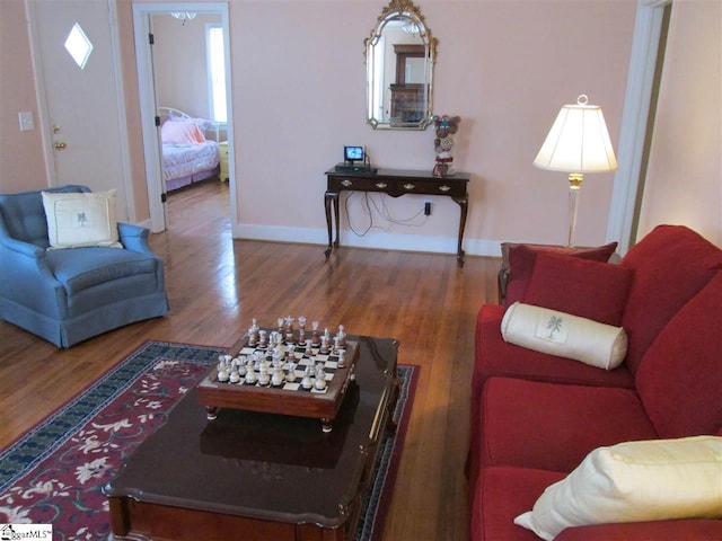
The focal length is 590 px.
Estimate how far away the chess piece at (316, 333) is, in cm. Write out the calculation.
Endpoints: (314, 320), (316, 346)
Physical size ~ 10.4 cm
Size in the image = sqrt((316 - 314)**2 + (346 - 320)**2) = 26 px
Depth = focal length * physical size / size in the image = 590 * 10.4 / 26 = 236.0 cm
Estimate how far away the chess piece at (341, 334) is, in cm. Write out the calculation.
Endpoints: (342, 324), (339, 347)
Physical size ~ 9.3 cm
Size in the image = sqrt((342 - 339)**2 + (347 - 324)**2) = 23 px
Depth = focal length * physical size / size in the image = 590 * 9.3 / 23 = 238.6 cm
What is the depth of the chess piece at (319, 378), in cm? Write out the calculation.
Endpoints: (320, 364), (317, 391)
Physical size ~ 9.5 cm
Size in the image = sqrt((320 - 317)**2 + (391 - 364)**2) = 27 px
Depth = focal length * physical size / size in the image = 590 * 9.5 / 27 = 207.6 cm
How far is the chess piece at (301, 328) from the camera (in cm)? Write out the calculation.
Endpoints: (302, 316), (302, 343)
Physical size ~ 11.3 cm
Size in the image = 343 - 316 = 27 px
Depth = focal length * physical size / size in the image = 590 * 11.3 / 27 = 246.9 cm
